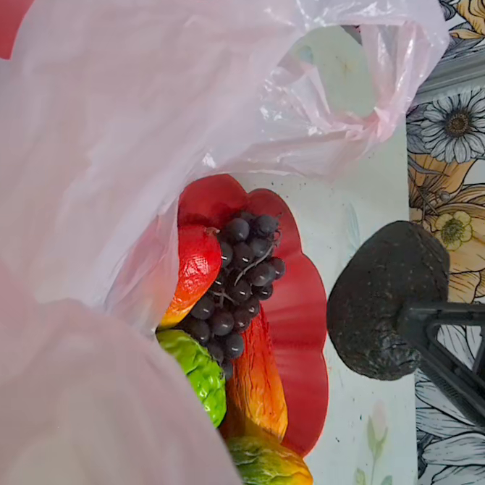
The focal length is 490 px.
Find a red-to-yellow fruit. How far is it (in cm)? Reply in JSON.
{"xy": [201, 255], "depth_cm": 32.3}
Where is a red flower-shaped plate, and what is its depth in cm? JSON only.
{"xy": [216, 198], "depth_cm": 38.2}
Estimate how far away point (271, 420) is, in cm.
38.1
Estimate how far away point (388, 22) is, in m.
0.266
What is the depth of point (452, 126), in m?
0.819
